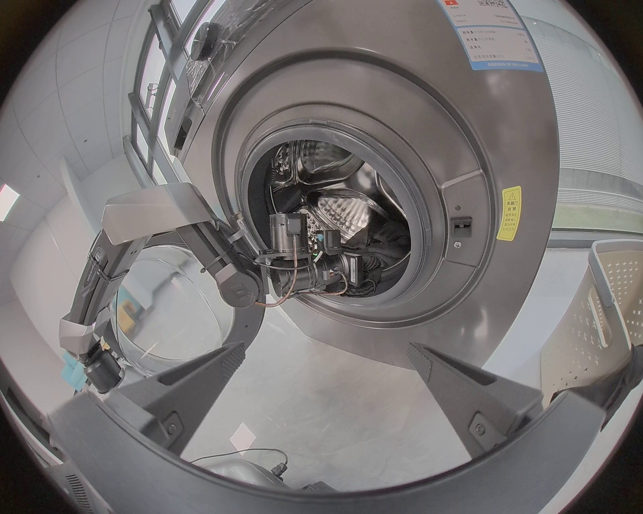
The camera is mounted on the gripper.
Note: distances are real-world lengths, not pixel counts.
The straight-line distance between pixel 367,389 and pixel 379,331 is 249 millimeters.
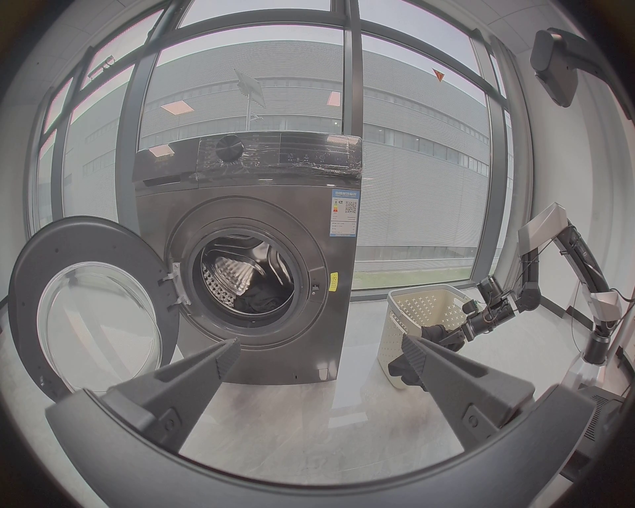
The straight-line distance between pixel 317,393 and pixel 355,220 is 651 millimeters.
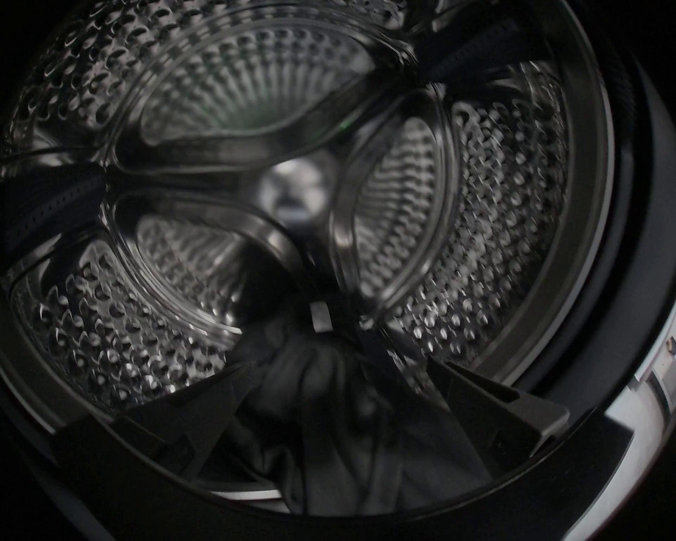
The straight-line distance between pixel 274,154 and pixel 230,145 is 47 millimeters.
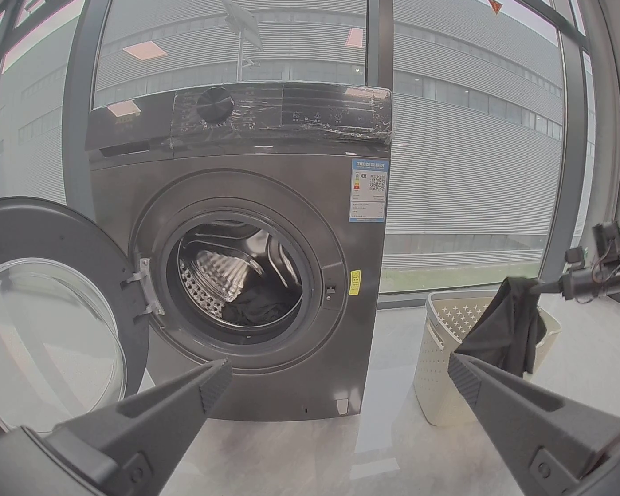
The straight-line distance between the washing machine at 264,135 and pixel 302,392 is 591 millimeters.
